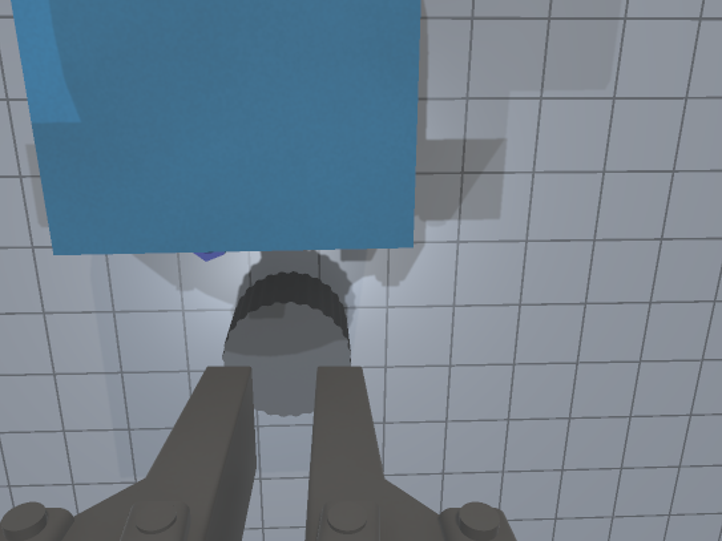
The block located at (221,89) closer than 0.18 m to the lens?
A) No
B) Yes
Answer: B)
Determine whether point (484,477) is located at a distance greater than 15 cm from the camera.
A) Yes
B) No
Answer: A)
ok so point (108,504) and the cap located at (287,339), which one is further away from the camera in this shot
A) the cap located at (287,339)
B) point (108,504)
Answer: A)
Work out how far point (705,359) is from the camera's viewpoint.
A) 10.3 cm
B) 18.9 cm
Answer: B)
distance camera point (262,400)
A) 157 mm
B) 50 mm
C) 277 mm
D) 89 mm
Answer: A)
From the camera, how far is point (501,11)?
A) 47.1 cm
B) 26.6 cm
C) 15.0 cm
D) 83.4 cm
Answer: C)
